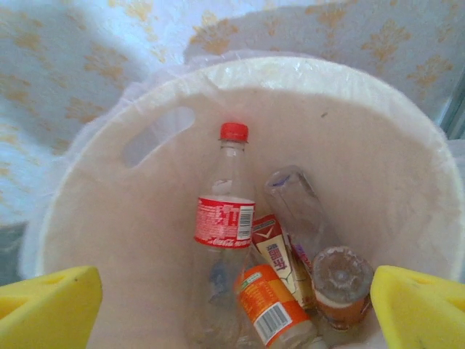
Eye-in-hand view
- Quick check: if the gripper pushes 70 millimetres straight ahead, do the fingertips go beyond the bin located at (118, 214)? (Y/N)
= N
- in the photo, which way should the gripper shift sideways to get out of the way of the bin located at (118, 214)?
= right
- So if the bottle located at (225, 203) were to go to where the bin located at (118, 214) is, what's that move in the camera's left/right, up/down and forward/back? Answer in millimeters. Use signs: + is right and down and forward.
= (-96, 7, -24)
